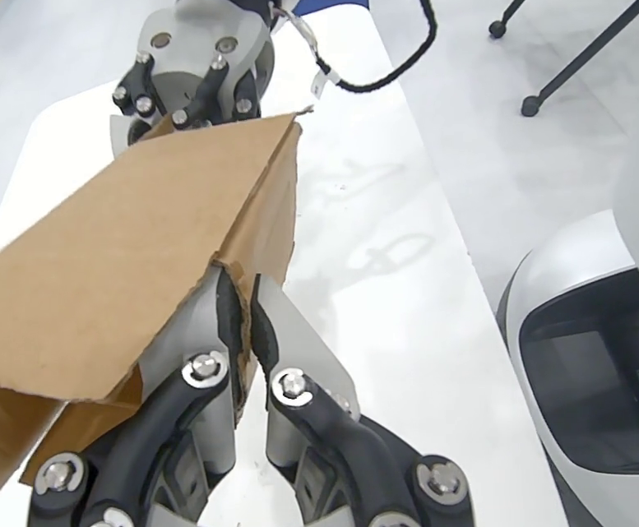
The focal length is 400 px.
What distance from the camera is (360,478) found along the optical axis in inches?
2.69

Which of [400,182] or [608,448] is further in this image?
[608,448]

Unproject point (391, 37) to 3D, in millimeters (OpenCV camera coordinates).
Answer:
(298, -942, 1733)

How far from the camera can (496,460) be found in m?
0.28

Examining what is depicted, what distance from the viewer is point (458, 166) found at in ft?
4.27

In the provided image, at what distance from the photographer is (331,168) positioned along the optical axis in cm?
44.7

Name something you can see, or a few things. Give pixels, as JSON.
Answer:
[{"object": "carton", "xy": [131, 267]}]

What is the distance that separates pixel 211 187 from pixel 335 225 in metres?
0.28

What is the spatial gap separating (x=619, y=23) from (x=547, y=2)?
67.2cm

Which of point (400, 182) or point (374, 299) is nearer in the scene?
point (374, 299)

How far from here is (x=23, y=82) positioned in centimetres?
234.9

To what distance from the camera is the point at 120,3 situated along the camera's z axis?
8.786 feet

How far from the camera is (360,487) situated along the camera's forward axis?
67 mm

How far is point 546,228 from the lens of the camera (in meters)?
1.14

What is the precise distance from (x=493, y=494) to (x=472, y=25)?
1.84 metres

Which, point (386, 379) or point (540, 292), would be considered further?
point (540, 292)

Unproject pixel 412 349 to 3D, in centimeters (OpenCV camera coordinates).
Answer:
(7.3, 6.9, 32.9)

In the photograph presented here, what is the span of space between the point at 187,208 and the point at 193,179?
1.8 cm
